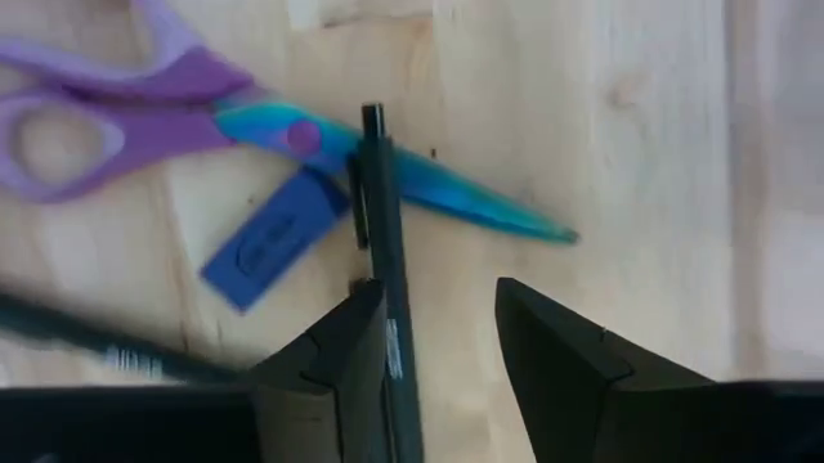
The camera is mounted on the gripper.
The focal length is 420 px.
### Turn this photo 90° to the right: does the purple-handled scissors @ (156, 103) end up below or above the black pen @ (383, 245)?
Above.

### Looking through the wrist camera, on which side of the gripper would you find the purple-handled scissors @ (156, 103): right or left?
Left.

